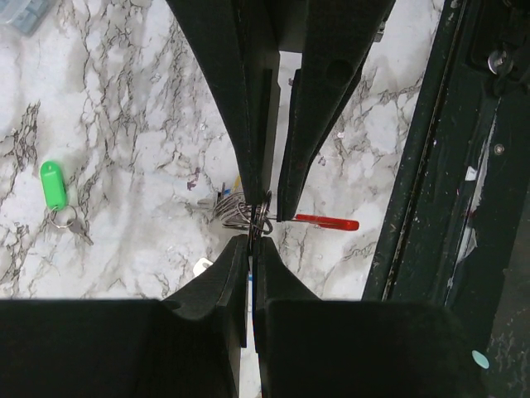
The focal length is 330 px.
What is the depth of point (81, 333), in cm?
3.2
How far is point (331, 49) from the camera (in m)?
0.09
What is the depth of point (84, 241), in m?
0.32
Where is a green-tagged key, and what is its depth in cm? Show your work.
Location: (50, 170)
Edges: (48, 161), (58, 209)
Size in pixels = sqrt((58 - 48)^2 + (209 - 161)^2) = 49 px
True size: about 4.9 cm
Depth = focal length * true size / size in pixels = 330 * 4.9 / 49 = 33.0 cm
